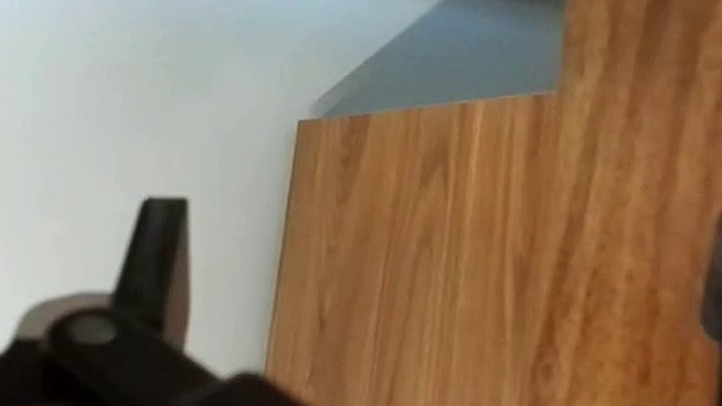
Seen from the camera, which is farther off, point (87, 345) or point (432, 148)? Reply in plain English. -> Point (432, 148) is further.
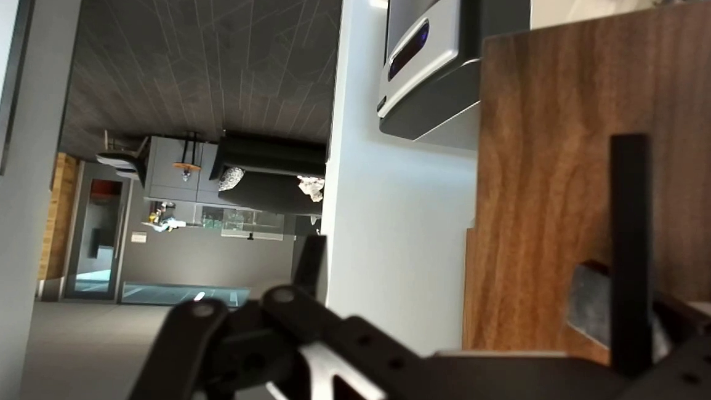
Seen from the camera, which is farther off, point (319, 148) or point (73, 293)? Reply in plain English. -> Point (73, 293) is further.
